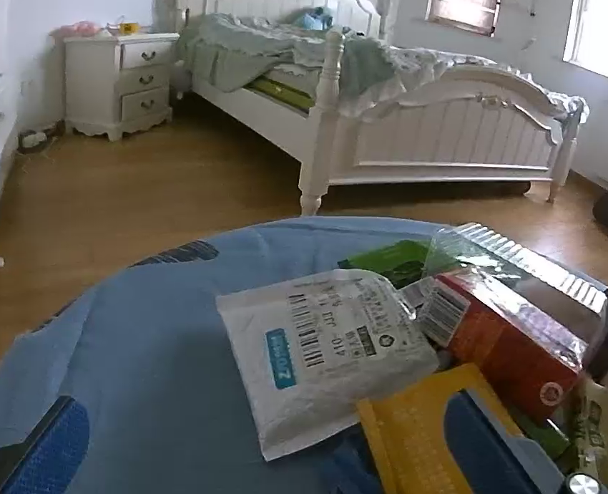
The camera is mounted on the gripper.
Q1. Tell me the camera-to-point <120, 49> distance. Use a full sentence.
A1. Along the camera's viewing axis, point <120, 49> is 2.03 metres out.

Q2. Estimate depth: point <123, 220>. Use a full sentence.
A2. The camera is separated from point <123, 220> by 1.51 metres.

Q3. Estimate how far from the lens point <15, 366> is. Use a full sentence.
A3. The distance from the camera to point <15, 366> is 0.18 metres.

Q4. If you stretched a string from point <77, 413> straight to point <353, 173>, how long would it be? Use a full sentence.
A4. distance from point <77, 413> to point <353, 173> is roughly 1.63 metres

